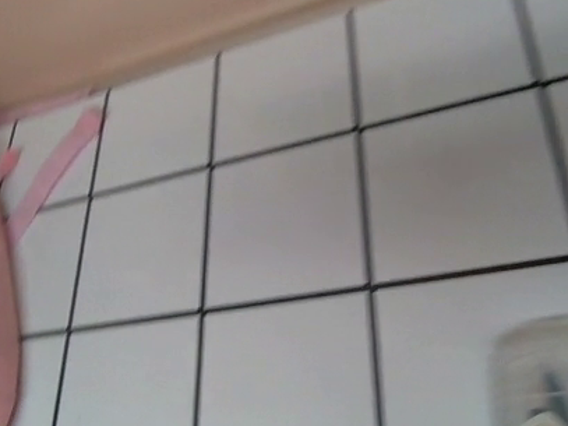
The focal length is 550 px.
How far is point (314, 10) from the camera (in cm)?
38.2
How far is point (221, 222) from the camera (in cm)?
34.1
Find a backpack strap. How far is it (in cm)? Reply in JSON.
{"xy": [56, 164], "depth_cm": 42.7}
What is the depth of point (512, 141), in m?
0.28
